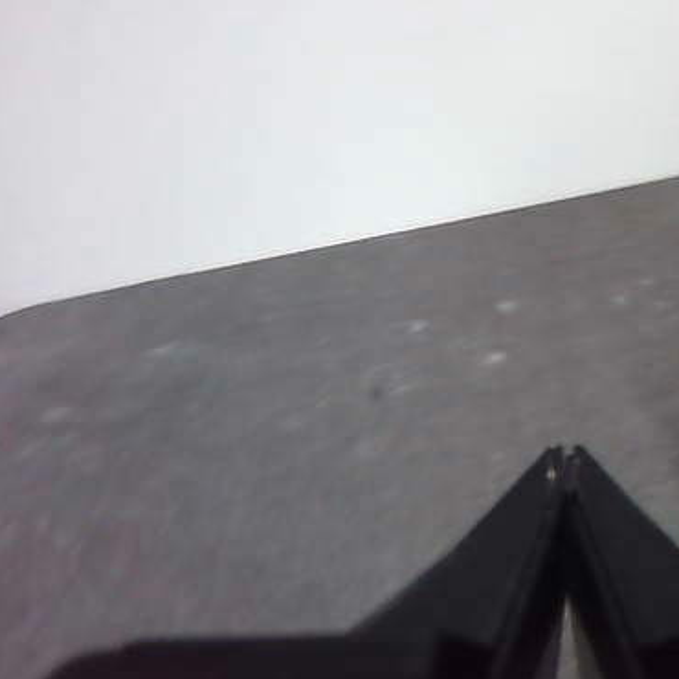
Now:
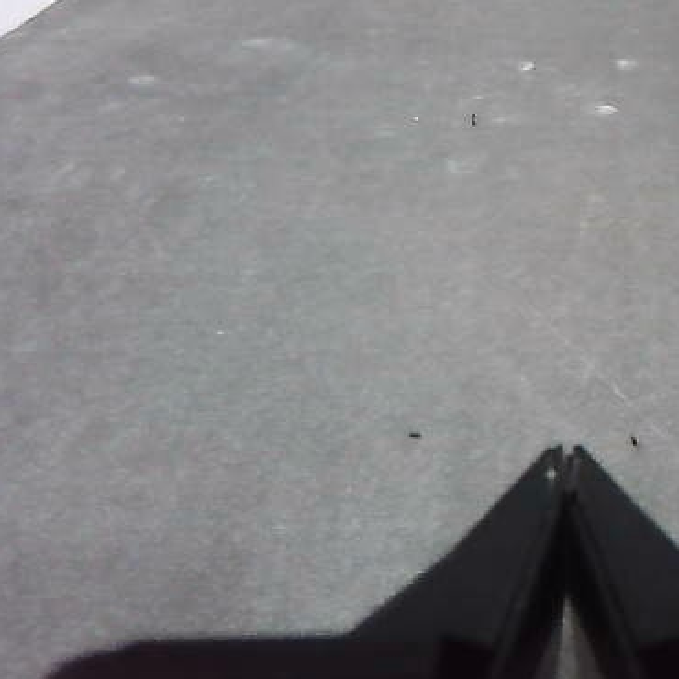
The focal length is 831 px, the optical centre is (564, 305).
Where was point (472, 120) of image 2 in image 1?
[375, 394]
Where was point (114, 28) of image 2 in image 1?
[19, 360]
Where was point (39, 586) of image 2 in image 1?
out of view
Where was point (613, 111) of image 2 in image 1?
[503, 358]
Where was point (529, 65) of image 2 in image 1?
[420, 324]
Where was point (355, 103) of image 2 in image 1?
[263, 399]
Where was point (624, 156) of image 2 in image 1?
[519, 406]
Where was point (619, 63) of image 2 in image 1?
[501, 307]
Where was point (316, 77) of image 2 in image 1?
[222, 378]
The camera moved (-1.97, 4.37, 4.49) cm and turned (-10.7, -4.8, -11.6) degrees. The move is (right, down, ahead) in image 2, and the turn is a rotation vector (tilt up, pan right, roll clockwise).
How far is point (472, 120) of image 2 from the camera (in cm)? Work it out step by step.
In image 1: (375, 394)
Lens distortion: small
Corrected for the turn = (375, 394) rotated by (10.7, 4.8, 11.6) degrees = (448, 207)
Parallax in y = 207 - 120 = 87 px
Pixels from centre = 207 - 305 = -98 px
Depth = (focal length * move down - pixels from centre * move ahead) / parallax = (831 * 4.37 - (-98) * 4.49) / 87 = (3631.47 - (-440.02)) / 87 = 4071.49 / 87 = 46.8 cm
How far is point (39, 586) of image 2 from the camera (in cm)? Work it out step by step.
In image 1: out of view, so can't triangulate
Depth by eye ≈ 23.1 cm
